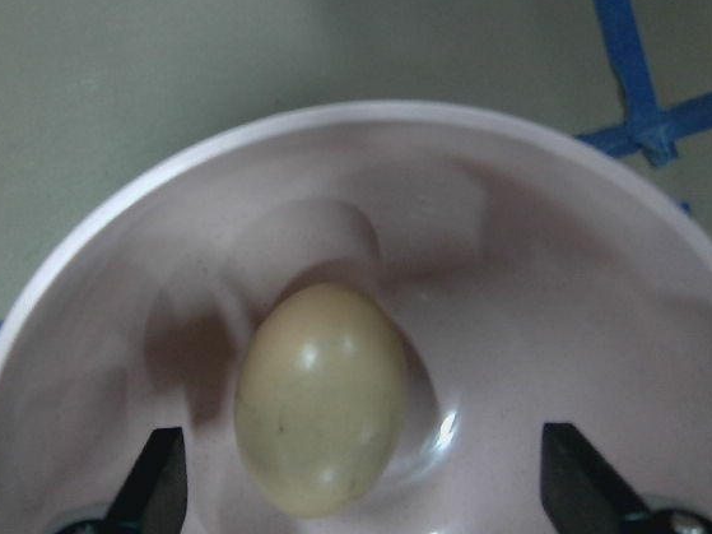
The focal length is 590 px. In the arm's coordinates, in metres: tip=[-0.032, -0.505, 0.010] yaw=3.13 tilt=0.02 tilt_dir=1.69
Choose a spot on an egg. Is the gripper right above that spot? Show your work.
Egg: pixel (320, 396)
Where the gripper would land: (358, 441)
Offset right in the picture ≈ -0.010 m
Offset up in the picture ≈ 0.021 m
Picture right, in the arm's axes = (cos(yaw), sin(yaw)) = (cos(3.13), sin(3.13)) = (-1.000, 0.012)
Picture up, in the arm's axes = (-sin(yaw), cos(yaw)) = (-0.012, -1.000)
Move = offset right × picture right + offset up × picture up = -0.010 × (-1.000, 0.012) + 0.021 × (-0.012, -1.000) = (0.010, -0.021) m
New position = tip + move = (-0.032, -0.505) + (0.010, -0.021) = (-0.022, -0.526) m
Distance to move = √(0.010² + (-0.021)²) = 0.023 m
Lined up (within 0.02 m)? 0.023 ≥ 0.02, so no
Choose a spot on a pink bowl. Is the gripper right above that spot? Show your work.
Pink bowl: pixel (513, 241)
Where the gripper would land: (358, 441)
Offset right in the picture ≈ 0.043 m
Offset up in the picture ≈ 0.054 m
Picture right, in the arm's axes = (cos(yaw), sin(yaw)) = (cos(3.13), sin(3.13)) = (-1.000, 0.012)
Picture up, in the arm's axes = (-sin(yaw), cos(yaw)) = (-0.012, -1.000)
Move = offset right × picture right + offset up × picture up = 0.043 × (-1.000, 0.012) + 0.054 × (-0.012, -1.000) = (-0.044, -0.053) m
New position = tip + move = (-0.032, -0.505) + (-0.044, -0.053) = (-0.076, -0.558) m
Distance to move = √((-0.044)² + (-0.053)²) = 0.069 m
Lined up (within 0.02 m)? 0.069 ≥ 0.02, so no
